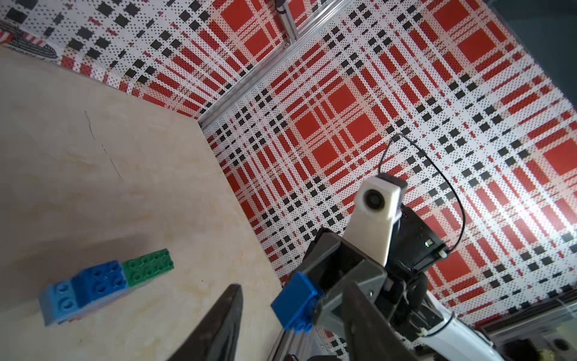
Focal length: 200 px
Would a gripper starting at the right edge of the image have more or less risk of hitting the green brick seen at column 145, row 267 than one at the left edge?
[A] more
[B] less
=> B
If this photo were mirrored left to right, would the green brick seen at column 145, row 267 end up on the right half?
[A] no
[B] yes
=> B
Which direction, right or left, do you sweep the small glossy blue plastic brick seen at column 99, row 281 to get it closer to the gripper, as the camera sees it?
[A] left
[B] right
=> B
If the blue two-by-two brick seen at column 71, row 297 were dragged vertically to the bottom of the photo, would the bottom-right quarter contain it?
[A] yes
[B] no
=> B
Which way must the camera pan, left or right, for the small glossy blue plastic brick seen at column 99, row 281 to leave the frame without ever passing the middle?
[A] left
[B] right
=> B
